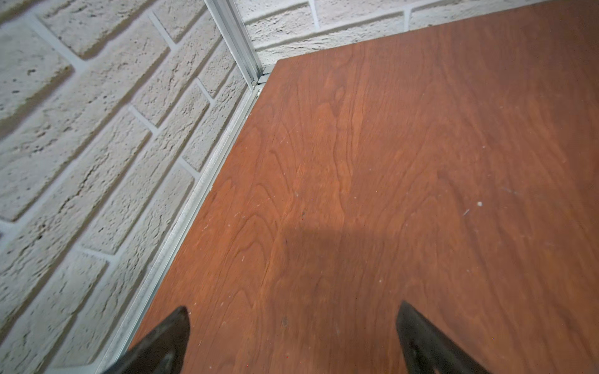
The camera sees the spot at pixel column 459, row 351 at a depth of 6.6 centimetres.
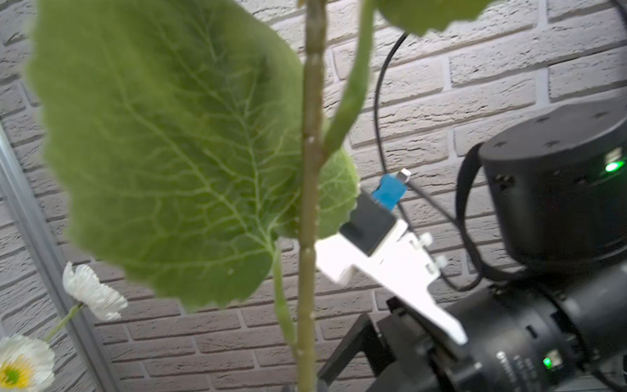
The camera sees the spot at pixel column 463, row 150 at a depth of 47.8 centimetres.
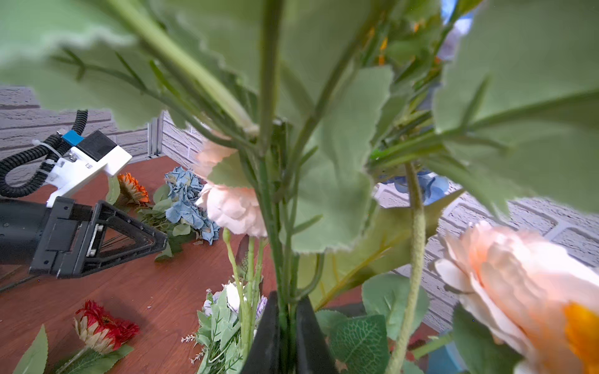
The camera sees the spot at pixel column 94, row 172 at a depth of 24.4 centimetres.
